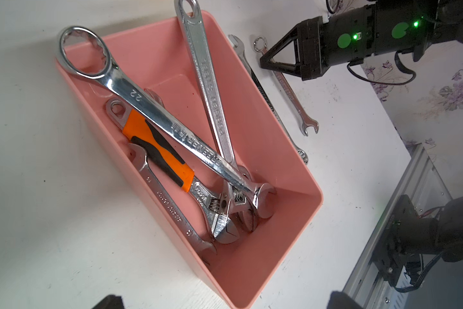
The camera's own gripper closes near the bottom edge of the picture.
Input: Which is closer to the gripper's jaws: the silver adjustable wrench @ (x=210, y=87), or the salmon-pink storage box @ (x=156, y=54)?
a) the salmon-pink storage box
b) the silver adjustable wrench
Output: b) the silver adjustable wrench
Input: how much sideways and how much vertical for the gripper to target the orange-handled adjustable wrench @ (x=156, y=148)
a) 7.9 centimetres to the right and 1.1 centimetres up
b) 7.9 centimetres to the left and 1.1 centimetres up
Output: b) 7.9 centimetres to the left and 1.1 centimetres up
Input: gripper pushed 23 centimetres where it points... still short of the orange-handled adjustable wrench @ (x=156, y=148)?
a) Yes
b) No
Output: b) No
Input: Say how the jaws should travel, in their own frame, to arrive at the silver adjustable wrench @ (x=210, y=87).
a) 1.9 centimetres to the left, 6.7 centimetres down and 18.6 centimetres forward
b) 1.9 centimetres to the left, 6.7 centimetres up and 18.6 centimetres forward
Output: b) 1.9 centimetres to the left, 6.7 centimetres up and 18.6 centimetres forward
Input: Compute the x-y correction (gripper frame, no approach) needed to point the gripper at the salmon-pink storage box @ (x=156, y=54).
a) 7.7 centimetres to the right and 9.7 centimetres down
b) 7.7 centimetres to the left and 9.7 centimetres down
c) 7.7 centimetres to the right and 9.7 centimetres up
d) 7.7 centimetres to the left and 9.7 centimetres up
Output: d) 7.7 centimetres to the left and 9.7 centimetres up
